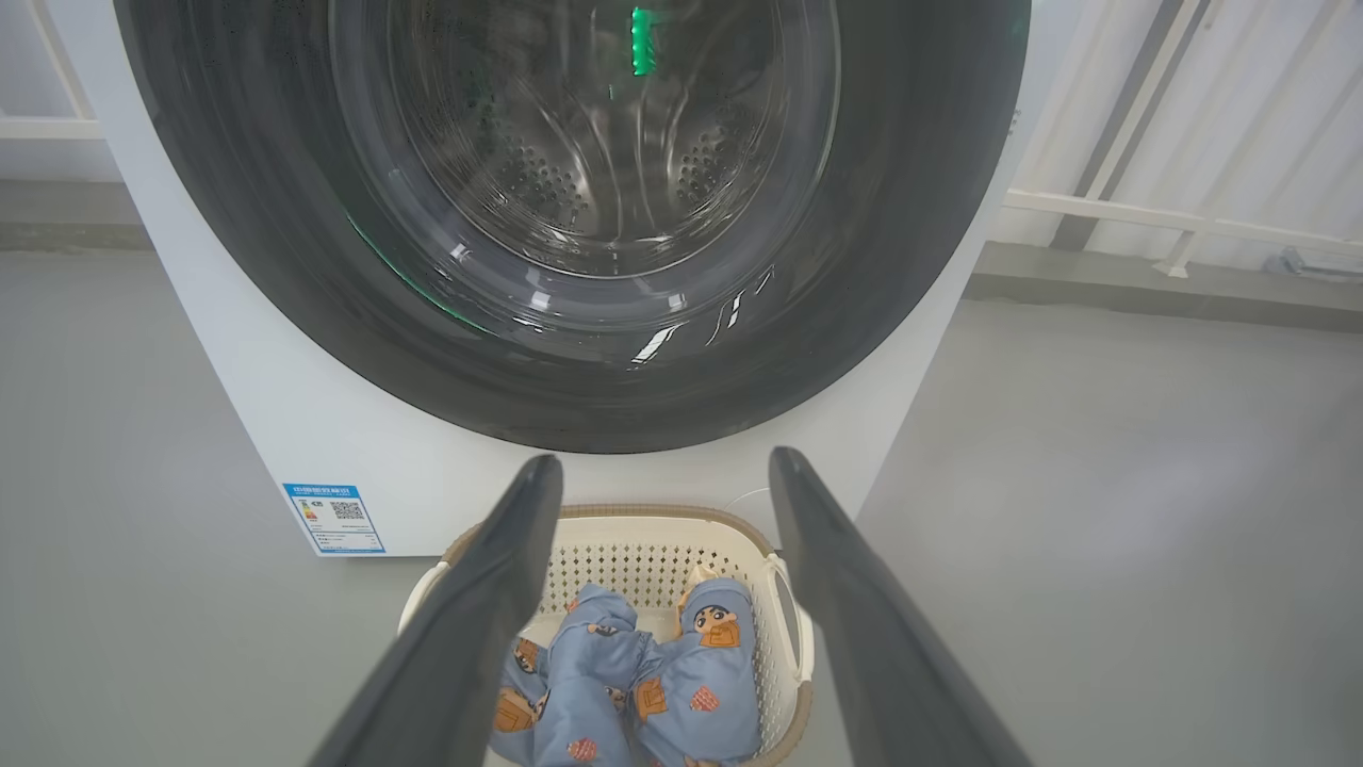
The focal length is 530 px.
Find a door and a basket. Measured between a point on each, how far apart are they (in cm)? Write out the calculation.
Door: at (597, 405), depth ≈ 40.3 cm
Basket: at (638, 517), depth ≈ 49.3 cm
Offset across the image ≈ 11.2 cm
Depth offset = 49.3 − 40.3 = 9.0 cm
Distance = √(offset across the image² + depth offset²) = √(11.2² + 9.0²) = 14.4 cm
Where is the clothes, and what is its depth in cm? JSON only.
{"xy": [682, 682], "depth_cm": 41.7}
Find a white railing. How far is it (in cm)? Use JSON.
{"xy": [1171, 223], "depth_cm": 119.7}
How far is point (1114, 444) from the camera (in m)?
0.853
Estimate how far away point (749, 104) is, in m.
0.349
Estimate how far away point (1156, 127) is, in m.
1.109
